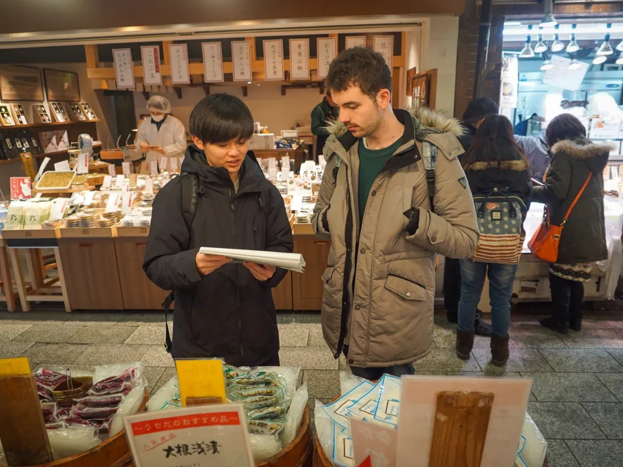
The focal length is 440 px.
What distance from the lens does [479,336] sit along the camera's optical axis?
358cm

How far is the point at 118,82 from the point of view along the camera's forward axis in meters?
5.34

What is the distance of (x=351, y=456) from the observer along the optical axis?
1042mm

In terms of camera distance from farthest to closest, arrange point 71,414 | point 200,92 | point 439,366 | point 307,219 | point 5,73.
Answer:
1. point 200,92
2. point 5,73
3. point 307,219
4. point 439,366
5. point 71,414

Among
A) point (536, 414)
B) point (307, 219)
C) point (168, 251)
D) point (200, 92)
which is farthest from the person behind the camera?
point (200, 92)

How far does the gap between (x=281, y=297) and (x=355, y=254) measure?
229 centimetres

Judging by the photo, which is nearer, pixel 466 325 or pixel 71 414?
pixel 71 414

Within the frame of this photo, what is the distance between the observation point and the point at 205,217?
62.0 inches

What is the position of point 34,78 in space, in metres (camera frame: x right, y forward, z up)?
(-4.94, 7.78, 2.77)

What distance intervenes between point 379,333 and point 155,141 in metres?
5.23

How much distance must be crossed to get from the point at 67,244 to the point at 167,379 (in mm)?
1736

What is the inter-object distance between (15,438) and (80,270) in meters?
3.23

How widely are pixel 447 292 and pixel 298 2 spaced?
2873mm

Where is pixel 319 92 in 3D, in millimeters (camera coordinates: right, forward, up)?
(174, 9318, 2975)

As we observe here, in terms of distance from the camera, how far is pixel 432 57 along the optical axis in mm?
3985

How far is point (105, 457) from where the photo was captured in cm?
105

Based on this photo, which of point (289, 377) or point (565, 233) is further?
point (565, 233)

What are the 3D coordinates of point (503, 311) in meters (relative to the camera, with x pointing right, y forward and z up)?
(1.31, 3.06, -0.54)

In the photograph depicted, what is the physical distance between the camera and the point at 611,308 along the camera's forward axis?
404 centimetres

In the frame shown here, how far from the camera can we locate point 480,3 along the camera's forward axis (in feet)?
12.9

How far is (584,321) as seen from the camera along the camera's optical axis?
380cm

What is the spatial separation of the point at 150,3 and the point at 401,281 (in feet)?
4.56

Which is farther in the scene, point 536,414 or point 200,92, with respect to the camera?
point 200,92
